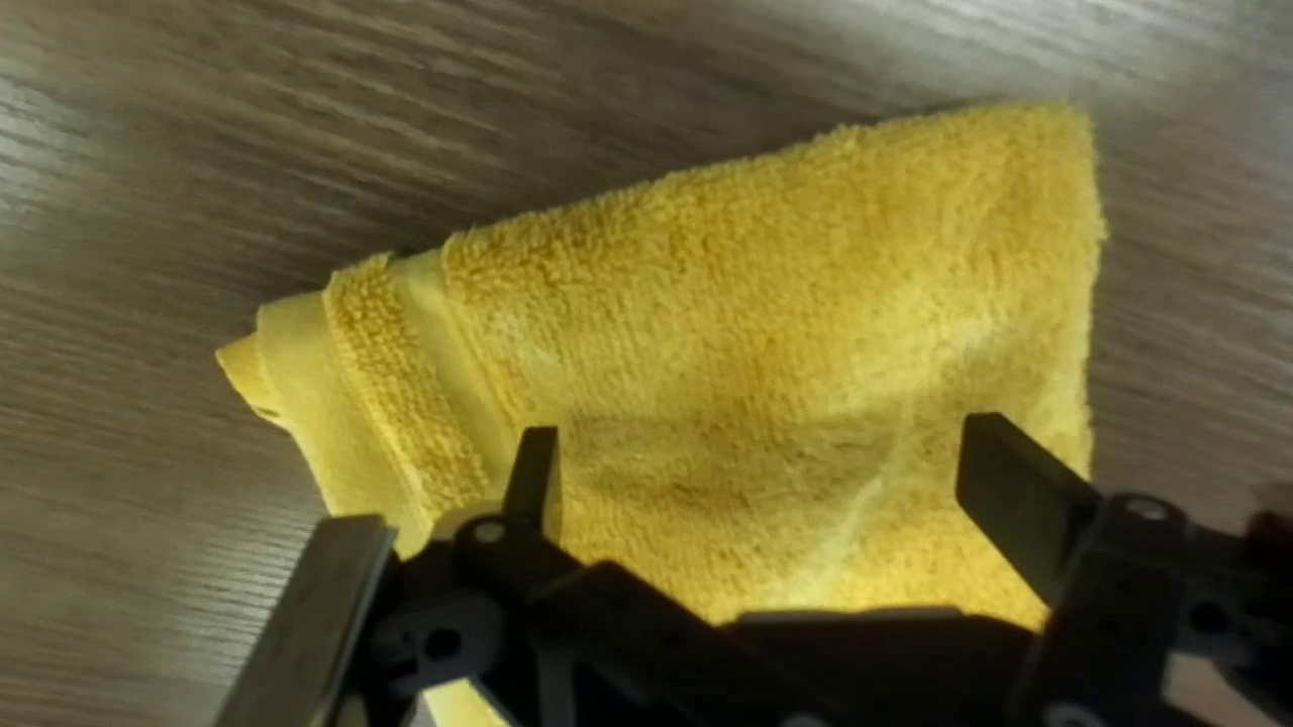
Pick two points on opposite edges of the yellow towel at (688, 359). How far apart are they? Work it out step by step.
Real span ≈ 18.7 cm
Endpoints: (220, 355), (1084, 363)
Apparent span = √((1084 - 220)² + (363 - 355)²) = 864 px
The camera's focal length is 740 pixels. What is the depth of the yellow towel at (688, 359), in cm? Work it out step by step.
Depth = focal length · real span / apparent span = 740 · 18.7 / 864 = 16.0 cm
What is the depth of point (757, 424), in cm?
16.3
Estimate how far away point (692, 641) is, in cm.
8.3
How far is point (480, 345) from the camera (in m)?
0.15
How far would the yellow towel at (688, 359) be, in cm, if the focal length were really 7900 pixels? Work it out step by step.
Depth = focal length · real span / apparent span = 7900 · 18.7 / 864 = 171.0 cm
